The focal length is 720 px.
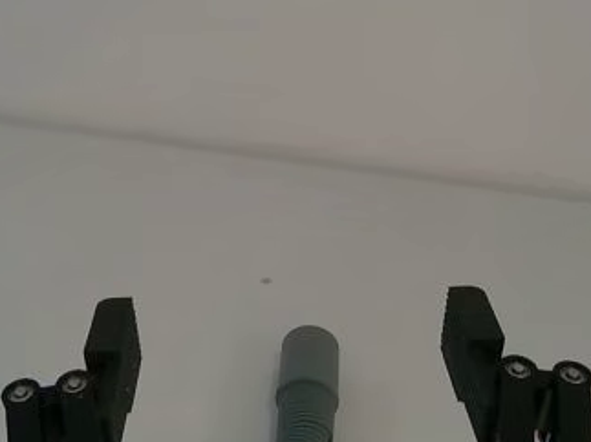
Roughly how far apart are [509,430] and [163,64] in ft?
1.45

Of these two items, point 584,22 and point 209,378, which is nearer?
point 209,378

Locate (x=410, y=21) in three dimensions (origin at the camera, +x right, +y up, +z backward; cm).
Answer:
(7.4, 12.9, -46.6)

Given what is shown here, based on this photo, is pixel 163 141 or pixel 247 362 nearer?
pixel 247 362

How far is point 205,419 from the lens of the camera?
332 millimetres

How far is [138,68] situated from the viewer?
53.7cm

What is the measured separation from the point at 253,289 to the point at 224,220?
2.87 inches

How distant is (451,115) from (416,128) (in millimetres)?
25

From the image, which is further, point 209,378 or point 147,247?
point 147,247

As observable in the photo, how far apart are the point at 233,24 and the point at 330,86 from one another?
0.262ft

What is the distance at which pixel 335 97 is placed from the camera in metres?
0.51

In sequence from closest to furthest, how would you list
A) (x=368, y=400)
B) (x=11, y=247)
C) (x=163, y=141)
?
(x=368, y=400) < (x=11, y=247) < (x=163, y=141)

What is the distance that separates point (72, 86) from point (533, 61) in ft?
1.12

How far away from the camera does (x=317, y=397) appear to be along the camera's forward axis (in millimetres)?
308

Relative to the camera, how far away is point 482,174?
1.738 feet

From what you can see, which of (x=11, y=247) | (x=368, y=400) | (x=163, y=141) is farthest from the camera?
(x=163, y=141)

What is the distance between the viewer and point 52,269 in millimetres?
419

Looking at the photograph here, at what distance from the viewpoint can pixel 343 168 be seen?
54.0cm

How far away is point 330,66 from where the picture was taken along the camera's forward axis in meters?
0.49

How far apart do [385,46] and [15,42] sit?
288mm

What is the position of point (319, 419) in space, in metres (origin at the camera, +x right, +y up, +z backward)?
(0.010, -0.082, -0.297)

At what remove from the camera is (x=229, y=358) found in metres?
0.37

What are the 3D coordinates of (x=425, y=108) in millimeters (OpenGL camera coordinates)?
(89, 78, -500)
